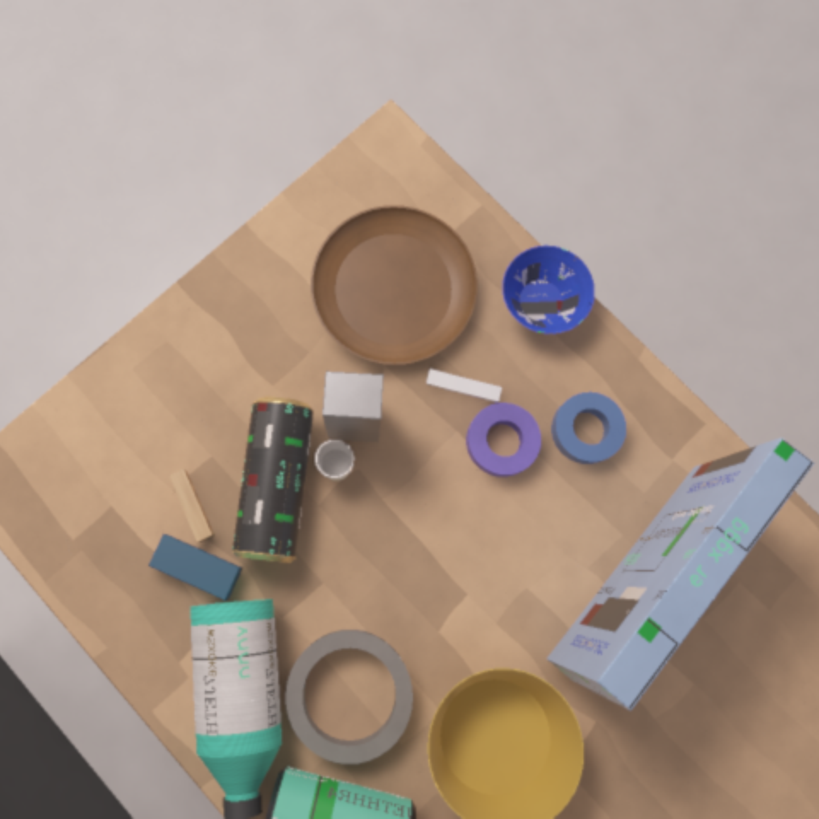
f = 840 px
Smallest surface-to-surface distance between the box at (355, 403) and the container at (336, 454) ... 6 mm
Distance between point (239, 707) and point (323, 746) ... 83 mm
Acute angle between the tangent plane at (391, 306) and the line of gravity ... 90°
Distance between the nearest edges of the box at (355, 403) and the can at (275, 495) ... 13 mm
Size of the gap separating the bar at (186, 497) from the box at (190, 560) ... 5 mm
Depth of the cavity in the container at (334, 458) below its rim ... 35 mm
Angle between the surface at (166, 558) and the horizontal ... 0°
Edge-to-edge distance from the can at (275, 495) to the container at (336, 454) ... 8 mm
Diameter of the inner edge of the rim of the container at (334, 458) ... 30 mm
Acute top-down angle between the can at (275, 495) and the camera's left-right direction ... 84°
